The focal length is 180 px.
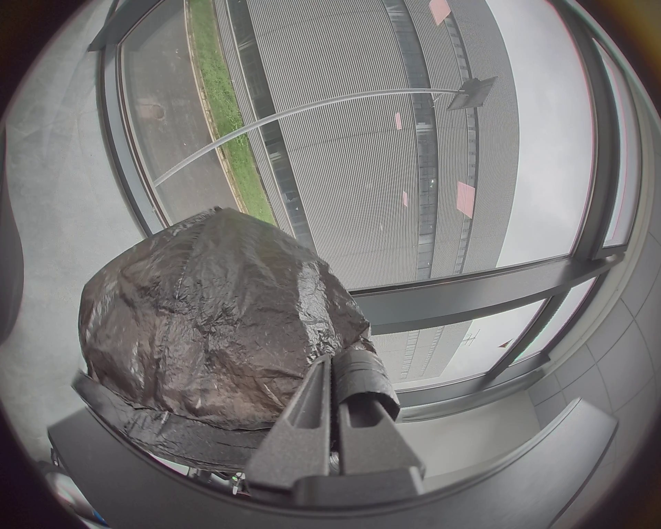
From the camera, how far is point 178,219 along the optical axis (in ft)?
1.703

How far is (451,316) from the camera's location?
20.24 inches
